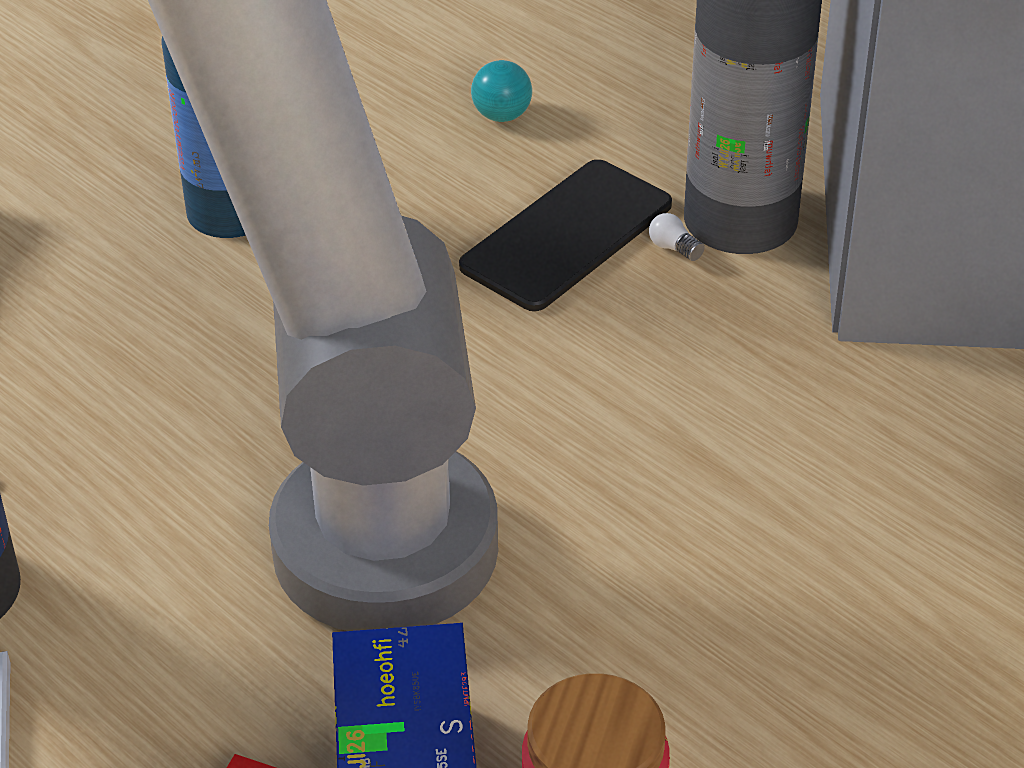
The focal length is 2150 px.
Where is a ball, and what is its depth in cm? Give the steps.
Pixel: (501, 91)
Endpoints: (501, 60), (501, 121)
Size in pixels = 121 - 60 = 61 px
Physical size ≈ 4.2 cm
Distance = focal length × physical size / size in pixels = 2150 × 4.2 / 61 = 148.0 cm
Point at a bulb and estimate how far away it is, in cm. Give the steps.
Pixel: (674, 236)
Endpoints: (654, 218), (695, 260)
Size in pixels = √((695 - 654)² + (260 - 218)²) = 59 px
Physical size ≈ 3.9 cm
Distance = focal length × physical size / size in pixels = 2150 × 3.9 / 59 = 142.1 cm
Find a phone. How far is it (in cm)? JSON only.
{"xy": [564, 235], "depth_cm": 140.7}
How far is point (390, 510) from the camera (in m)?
1.14
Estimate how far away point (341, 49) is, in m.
0.97
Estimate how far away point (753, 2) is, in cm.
127.5
